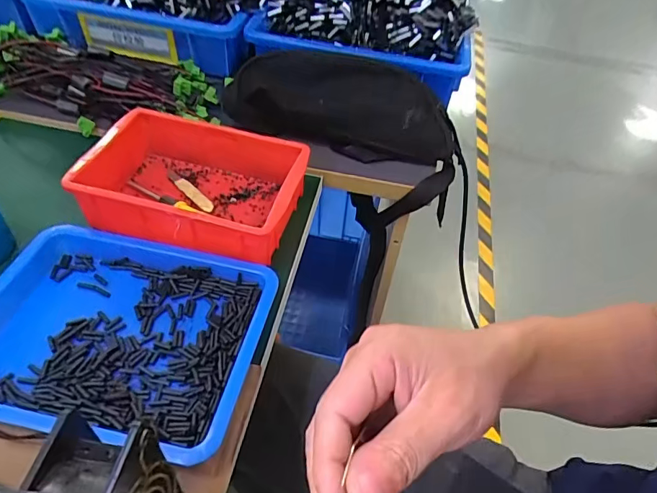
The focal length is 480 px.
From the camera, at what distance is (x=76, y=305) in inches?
16.14

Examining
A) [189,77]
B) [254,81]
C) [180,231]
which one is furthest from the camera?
[189,77]

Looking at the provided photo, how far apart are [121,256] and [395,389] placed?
30.8 centimetres

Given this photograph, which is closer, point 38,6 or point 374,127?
point 374,127

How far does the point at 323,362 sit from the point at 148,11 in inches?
20.94

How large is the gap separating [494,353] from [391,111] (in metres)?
0.373

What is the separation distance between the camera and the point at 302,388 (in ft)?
1.734

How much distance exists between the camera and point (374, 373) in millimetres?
233

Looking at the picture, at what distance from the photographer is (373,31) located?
658 mm

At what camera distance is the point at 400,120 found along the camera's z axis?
1.903ft

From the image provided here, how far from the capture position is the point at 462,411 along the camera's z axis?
0.230 m

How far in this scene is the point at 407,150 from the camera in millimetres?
570

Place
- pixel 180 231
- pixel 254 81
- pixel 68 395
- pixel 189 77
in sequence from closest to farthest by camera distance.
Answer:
pixel 68 395
pixel 180 231
pixel 254 81
pixel 189 77

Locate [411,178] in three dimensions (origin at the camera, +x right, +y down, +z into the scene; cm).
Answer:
(10.3, -8.5, 59.3)

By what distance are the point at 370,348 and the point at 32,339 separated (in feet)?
0.954

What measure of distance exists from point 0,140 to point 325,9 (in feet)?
1.458

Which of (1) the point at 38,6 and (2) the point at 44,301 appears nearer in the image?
(2) the point at 44,301

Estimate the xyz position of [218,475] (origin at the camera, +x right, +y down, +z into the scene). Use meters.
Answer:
(-0.075, 0.156, 0.330)

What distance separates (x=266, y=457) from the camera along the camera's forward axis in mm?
511

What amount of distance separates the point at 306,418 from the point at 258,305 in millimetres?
165

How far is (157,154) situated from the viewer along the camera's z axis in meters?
0.547

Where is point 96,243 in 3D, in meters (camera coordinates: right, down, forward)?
(-0.209, -0.002, 0.440)

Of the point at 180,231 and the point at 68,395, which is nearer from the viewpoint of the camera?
the point at 68,395
